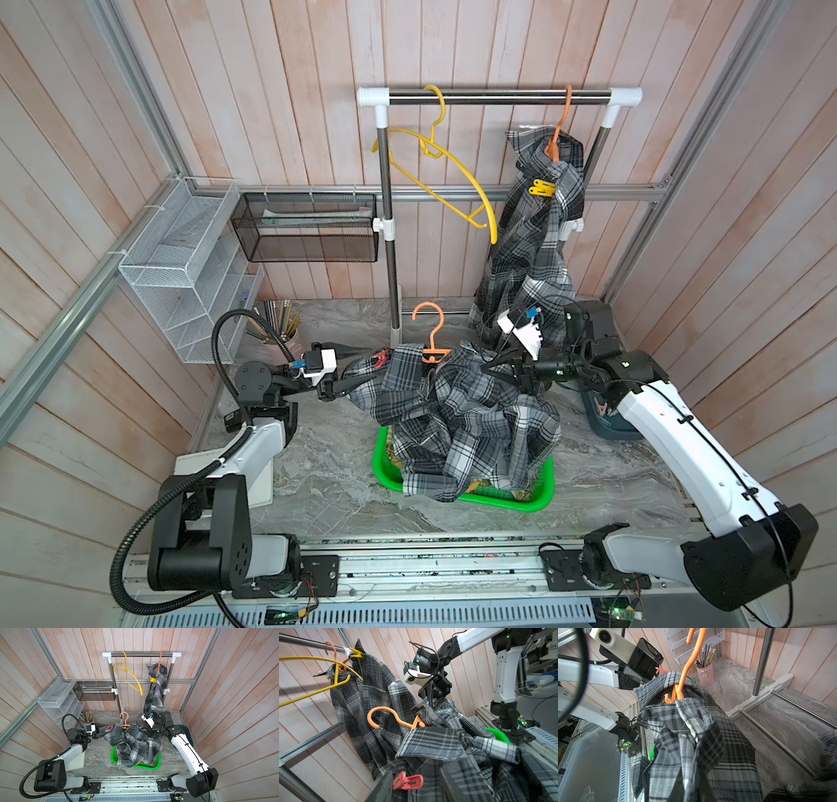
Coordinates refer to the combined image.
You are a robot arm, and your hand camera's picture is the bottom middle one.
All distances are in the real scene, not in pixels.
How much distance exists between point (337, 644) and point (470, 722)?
92.1 centimetres

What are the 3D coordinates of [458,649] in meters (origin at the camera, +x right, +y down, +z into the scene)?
(0.138, -0.206, 0.316)

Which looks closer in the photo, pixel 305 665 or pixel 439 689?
pixel 439 689

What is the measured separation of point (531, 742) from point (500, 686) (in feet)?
0.775

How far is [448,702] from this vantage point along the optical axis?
0.961ft

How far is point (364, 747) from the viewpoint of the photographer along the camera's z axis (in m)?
0.556

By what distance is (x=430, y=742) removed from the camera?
13.7 centimetres

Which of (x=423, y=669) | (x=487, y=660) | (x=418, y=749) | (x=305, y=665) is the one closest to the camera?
(x=418, y=749)

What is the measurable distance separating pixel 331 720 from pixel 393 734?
338 millimetres

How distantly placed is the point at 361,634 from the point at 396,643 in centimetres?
25.8

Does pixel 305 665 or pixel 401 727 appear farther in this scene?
pixel 305 665

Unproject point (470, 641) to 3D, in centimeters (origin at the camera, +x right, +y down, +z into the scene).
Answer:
(17.8, -23.0, 31.7)

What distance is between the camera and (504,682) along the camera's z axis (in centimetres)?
38.1

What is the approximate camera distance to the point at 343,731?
53.0 cm

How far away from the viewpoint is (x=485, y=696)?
2.354 feet

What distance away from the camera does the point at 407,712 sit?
1.269ft

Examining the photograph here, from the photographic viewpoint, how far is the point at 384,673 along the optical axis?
0.335m
